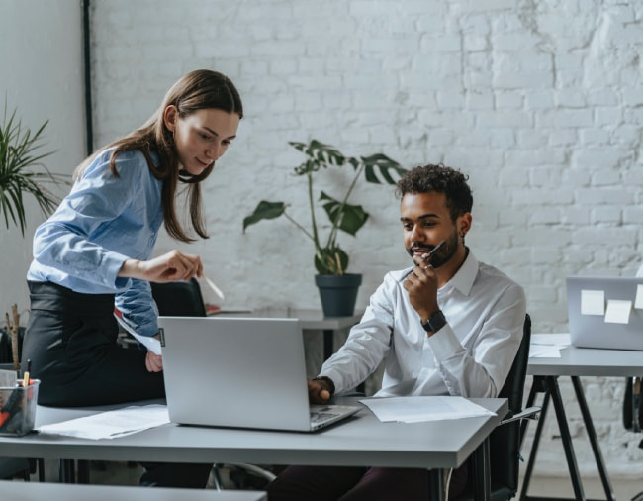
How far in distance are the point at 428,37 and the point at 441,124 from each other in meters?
0.42

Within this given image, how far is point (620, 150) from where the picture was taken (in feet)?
13.5

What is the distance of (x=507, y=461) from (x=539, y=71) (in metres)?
2.50

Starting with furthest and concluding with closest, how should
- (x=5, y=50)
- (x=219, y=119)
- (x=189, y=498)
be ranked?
(x=5, y=50) > (x=219, y=119) > (x=189, y=498)

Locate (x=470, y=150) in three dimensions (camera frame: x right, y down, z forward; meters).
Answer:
(0.71, -0.47, 4.24)

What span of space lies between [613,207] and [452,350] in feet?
7.62

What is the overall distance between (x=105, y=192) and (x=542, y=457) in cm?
292

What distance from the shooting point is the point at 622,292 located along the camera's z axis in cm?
284

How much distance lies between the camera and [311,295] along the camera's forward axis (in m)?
4.44

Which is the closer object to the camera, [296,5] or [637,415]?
[637,415]

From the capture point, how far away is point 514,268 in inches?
166

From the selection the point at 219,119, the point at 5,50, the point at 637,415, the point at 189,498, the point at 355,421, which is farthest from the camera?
the point at 5,50

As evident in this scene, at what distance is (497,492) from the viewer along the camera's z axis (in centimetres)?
207

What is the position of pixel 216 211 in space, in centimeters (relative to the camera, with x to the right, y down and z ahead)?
(-53, -20, 452)

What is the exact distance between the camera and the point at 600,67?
412 centimetres

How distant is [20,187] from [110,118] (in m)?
1.26

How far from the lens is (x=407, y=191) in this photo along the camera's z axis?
243cm

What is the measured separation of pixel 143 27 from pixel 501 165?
6.35 feet

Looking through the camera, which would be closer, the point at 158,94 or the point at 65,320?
the point at 65,320

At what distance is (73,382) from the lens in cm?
195

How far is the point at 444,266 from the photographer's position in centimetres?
241

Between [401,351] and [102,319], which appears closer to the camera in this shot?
[102,319]

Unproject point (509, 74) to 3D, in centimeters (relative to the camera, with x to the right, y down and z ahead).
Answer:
(88, -82, 420)
